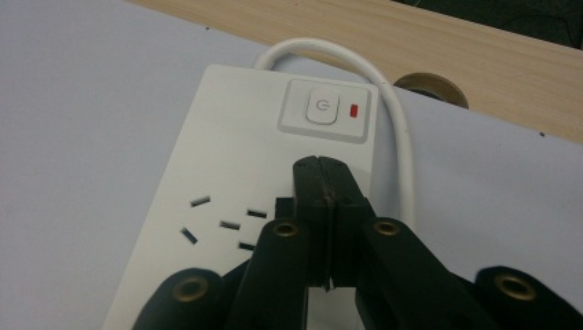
Question: Camera-to-red indicator at (355, 109) range? Measure in cm. Just the number.
Answer: 13.1

Question: Estimate how far from the lens the point at (101, 189) is. Measure in cm. Just the number.
Answer: 14.9

Question: How much extra depth does the point at (83, 296) have over the point at (400, 293)? Measure in cm. Just the number.
Answer: 7.6

Question: Estimate depth: the point at (326, 118). Measure in cm. Just the number.
Answer: 12.8

Question: For this image, determine the depth of the point at (165, 171). Measure in cm. Just the number.
Answer: 12.5

Question: What's the length of the vector from the point at (101, 189) to the red indicator at (355, 109)? Measure in cm. Just the number.
Answer: 13.0

Question: Can you estimate how far the point at (400, 293) is from the point at (231, 51)? Measure in cm. Just the number.
Answer: 17.1

Question: Any idea how far the point at (326, 118) is from the point at (165, 171)? Measure in cm. Just the number.
Answer: 7.1

